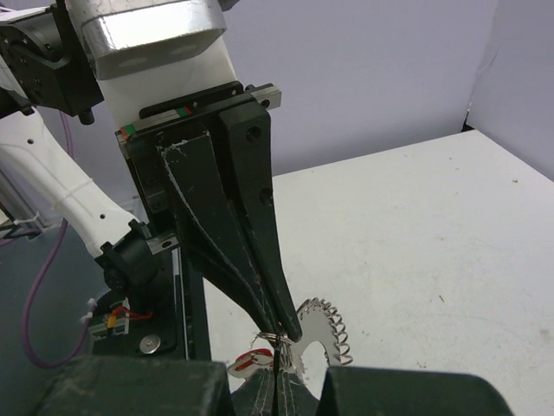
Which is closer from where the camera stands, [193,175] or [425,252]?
[193,175]

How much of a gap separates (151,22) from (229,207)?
81 mm

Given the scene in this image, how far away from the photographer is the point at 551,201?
1.945 ft

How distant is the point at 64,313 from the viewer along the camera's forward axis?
54.6 centimetres

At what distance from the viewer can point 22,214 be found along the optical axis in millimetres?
662

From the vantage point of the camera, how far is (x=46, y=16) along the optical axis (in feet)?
0.72

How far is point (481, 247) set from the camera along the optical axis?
1.769 feet

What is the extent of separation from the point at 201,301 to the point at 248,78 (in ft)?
1.43

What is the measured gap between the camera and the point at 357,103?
0.78 metres

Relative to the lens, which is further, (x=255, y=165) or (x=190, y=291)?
(x=190, y=291)

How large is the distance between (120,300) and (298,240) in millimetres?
310

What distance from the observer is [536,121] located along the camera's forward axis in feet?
2.27

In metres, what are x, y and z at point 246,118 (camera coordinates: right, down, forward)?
(-0.013, -0.038, 0.147)

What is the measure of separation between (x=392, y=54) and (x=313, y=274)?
1.676 ft

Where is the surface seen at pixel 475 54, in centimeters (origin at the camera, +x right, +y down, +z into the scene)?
(46.5, -35.4, 78.2)

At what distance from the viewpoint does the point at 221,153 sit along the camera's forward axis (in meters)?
0.15

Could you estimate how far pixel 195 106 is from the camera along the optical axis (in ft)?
0.48

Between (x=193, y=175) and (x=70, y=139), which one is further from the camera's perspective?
(x=70, y=139)

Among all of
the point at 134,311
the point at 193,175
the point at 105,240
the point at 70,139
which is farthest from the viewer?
the point at 70,139

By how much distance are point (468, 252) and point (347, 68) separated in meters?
0.44

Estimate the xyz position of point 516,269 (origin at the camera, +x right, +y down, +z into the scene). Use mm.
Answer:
(358, 94, 500)

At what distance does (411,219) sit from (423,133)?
387mm

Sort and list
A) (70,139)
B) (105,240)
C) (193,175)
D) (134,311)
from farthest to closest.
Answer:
1. (70,139)
2. (134,311)
3. (105,240)
4. (193,175)
